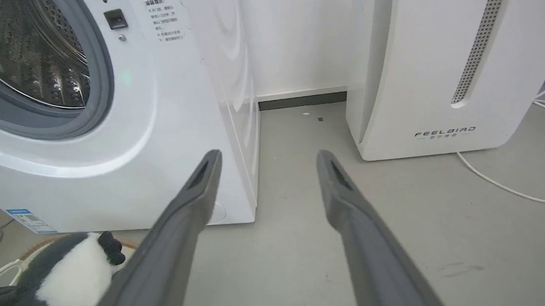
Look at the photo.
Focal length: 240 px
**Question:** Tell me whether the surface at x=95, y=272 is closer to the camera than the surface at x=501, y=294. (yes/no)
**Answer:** Yes.

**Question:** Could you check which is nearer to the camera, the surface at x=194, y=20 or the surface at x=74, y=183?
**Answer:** The surface at x=194, y=20.

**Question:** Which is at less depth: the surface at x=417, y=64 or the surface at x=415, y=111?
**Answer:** The surface at x=417, y=64.

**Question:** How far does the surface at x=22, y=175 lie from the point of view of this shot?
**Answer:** 450 mm.

